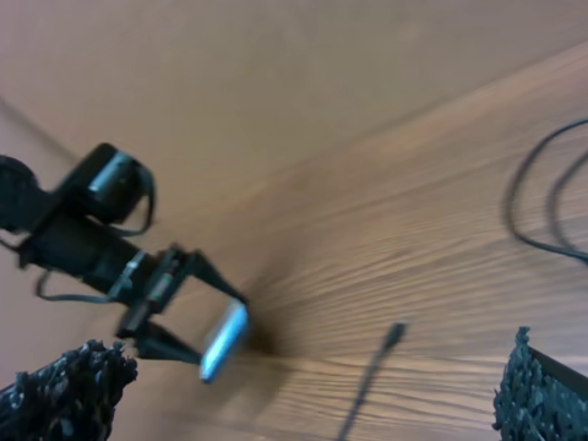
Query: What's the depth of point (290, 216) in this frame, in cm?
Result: Point (290, 216) sits about 63.6 centimetres away.
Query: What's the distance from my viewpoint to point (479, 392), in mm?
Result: It's roughly 290 millimetres from the lens.
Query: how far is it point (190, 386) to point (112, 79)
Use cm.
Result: About 55.5 centimetres, straight-line.
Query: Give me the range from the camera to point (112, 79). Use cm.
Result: Its depth is about 73.7 centimetres.
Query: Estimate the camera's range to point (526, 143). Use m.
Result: 0.405 metres or so.
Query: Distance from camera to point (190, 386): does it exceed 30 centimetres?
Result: yes
